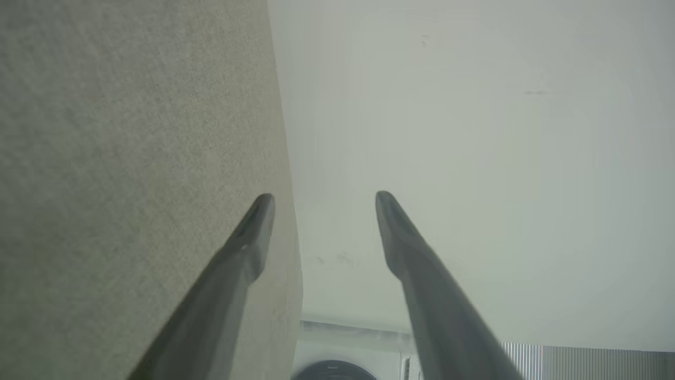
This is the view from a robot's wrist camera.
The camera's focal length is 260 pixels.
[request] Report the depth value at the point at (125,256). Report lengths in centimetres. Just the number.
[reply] 12.2
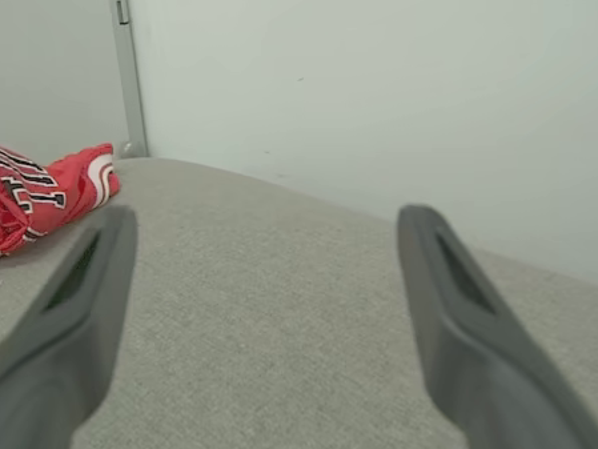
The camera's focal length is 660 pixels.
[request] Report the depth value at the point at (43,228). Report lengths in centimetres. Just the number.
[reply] 46.0
